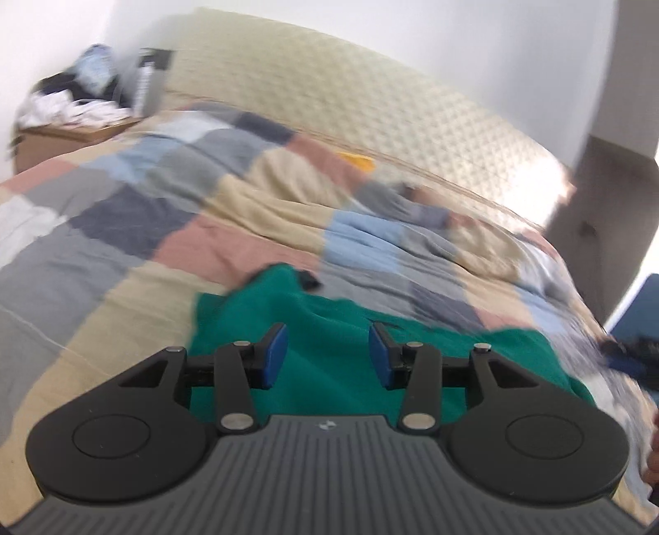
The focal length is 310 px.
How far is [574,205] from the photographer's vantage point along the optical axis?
4.407 feet

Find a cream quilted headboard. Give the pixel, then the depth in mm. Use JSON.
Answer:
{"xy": [330, 91], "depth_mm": 989}

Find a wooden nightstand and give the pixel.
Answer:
(70, 132)

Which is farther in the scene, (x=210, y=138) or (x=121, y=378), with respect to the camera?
(x=210, y=138)

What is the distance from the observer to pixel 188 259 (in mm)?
414

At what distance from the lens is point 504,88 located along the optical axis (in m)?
1.105

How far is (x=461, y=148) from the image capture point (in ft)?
3.604

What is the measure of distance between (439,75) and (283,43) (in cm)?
64.8

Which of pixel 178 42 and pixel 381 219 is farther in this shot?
pixel 178 42

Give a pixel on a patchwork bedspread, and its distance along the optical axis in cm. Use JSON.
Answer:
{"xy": [144, 214], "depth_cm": 46.1}

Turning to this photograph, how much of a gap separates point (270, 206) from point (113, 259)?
360 mm

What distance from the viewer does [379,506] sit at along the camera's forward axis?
3.8cm

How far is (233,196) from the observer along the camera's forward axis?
58.8cm

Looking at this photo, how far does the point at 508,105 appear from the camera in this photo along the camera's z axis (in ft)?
3.744

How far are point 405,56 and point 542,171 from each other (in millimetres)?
818

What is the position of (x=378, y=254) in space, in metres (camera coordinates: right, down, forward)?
(0.100, -0.009, 0.658)

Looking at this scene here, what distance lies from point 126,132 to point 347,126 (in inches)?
29.56

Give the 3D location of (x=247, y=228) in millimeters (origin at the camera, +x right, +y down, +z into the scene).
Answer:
(-158, -57, 570)

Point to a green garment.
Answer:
(330, 321)

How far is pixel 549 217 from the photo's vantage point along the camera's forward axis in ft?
4.207

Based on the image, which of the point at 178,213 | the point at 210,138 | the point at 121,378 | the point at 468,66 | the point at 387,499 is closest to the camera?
the point at 387,499
